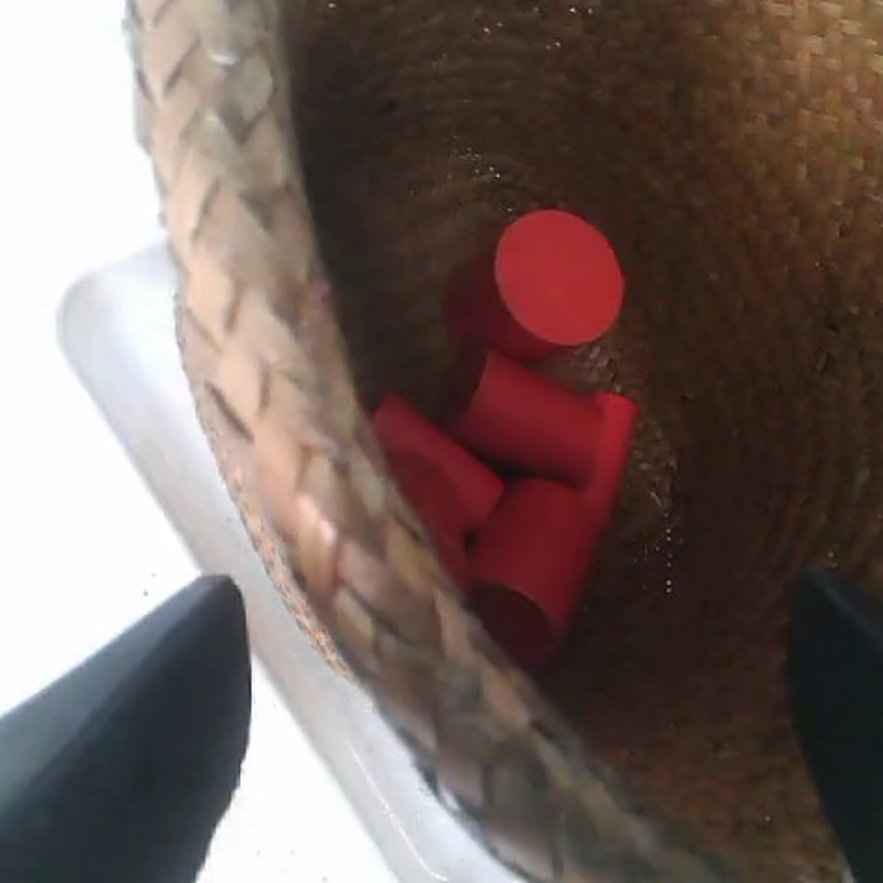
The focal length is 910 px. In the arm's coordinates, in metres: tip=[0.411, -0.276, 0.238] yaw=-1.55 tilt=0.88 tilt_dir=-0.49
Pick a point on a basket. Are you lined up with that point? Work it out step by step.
Basket: pixel (846, 189)
Going straight down, the gripper lands at: (170, 712)
Offset right in the picture ≈ 0.156 m
Offset up in the picture ≈ 0.158 m
Picture right, in the arm's axes = (cos(yaw), sin(yaw)) = (cos(-1.55), sin(-1.55)) = (0.021, -1.000)
Picture up, in the arm's axes = (-sin(yaw), cos(yaw)) = (1.000, 0.021)
Move = offset right × picture right + offset up × picture up = 0.156 × (0.021, -1.000) + 0.158 × (1.000, 0.021) = (0.161, -0.153) m
Goal = tip + move = (0.411, -0.276) + (0.161, -0.153) = (0.572, -0.429) m
Length of the move = √(0.161² + (-0.153)²) = 0.222 m
Lined up (within 0.02 m)? 0.222 ≥ 0.02, so no
